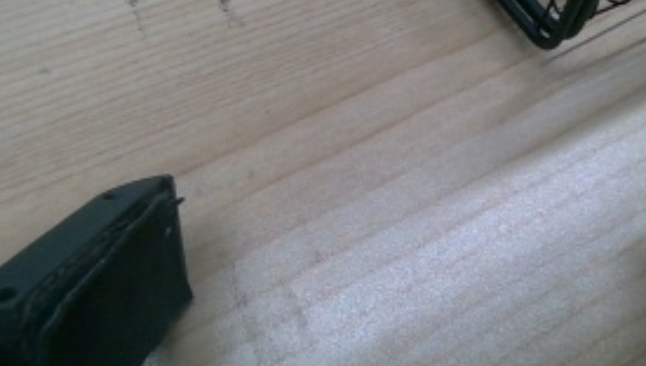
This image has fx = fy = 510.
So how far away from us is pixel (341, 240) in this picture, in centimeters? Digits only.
10.2

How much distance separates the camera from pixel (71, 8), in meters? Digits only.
0.135

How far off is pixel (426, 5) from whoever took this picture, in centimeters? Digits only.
12.6

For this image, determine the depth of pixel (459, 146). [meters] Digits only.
0.108

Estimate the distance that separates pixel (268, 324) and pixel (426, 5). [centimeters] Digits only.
8.5

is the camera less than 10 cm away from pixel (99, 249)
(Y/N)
Y.

